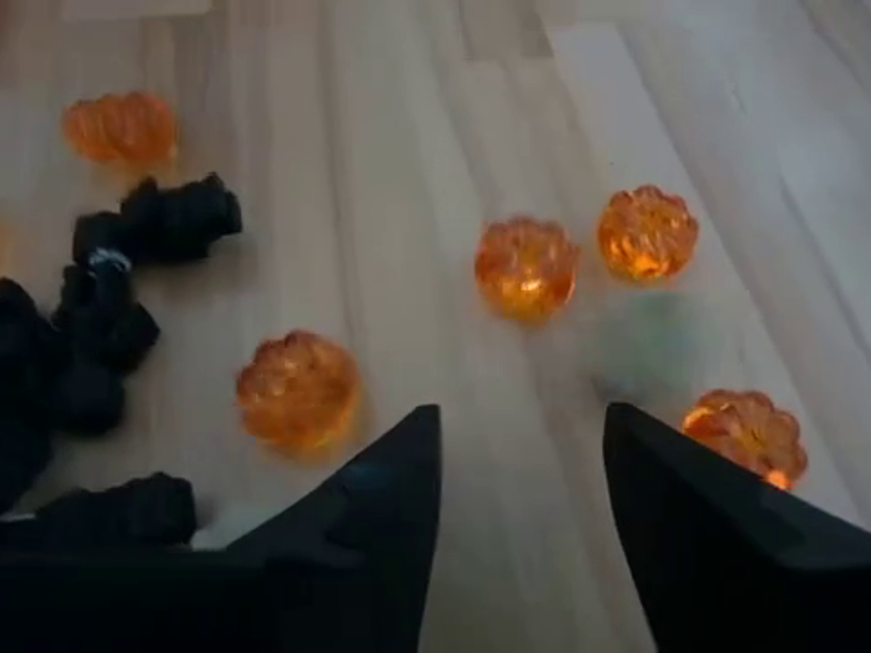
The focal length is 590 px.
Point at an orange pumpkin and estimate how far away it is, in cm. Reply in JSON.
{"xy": [118, 126], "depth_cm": 13.7}
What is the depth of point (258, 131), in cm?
15.2
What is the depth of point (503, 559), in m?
0.108
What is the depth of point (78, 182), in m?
0.140
